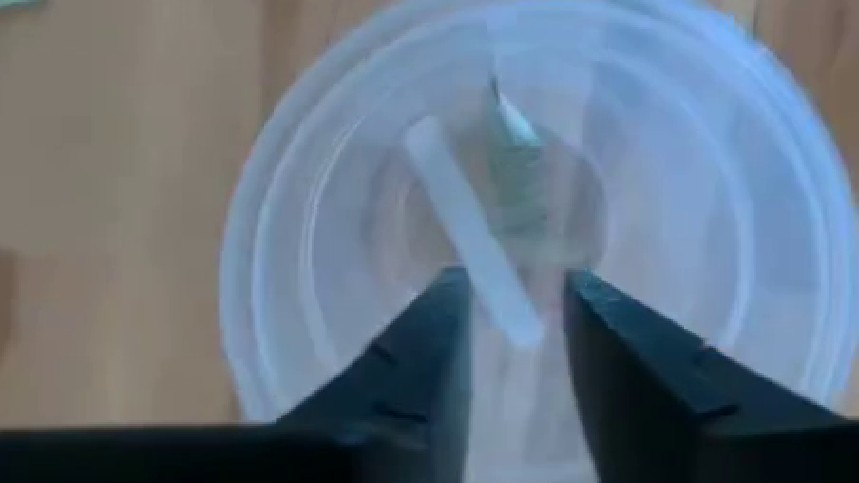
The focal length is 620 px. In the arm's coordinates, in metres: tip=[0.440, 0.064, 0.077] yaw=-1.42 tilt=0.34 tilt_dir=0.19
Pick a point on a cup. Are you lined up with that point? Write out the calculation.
Cup: pixel (704, 204)
Spot straight below the gripper: (505, 246)
Error right in the image ≈ 0.056 m
Error up in the image ≈ 0.013 m
Image right, in the arm's axes = (cos(yaw), sin(yaw)) = (cos(-1.42), sin(-1.42)) = (0.150, -0.989)
Image up, in the arm's axes = (-sin(yaw), cos(yaw)) = (0.989, 0.150)
Move = error right × image right + error up × image up = 0.056 × (0.150, -0.989) + 0.013 × (0.989, 0.150) = (0.021, -0.053) m
Goal = tip + move = (0.440, 0.064) + (0.021, -0.053) = (0.461, 0.011) m
Distance to move = √(0.021² + (-0.053)²) = 0.057 m
Lined up (within 0.02 m)? 0.057 ≥ 0.02, so no
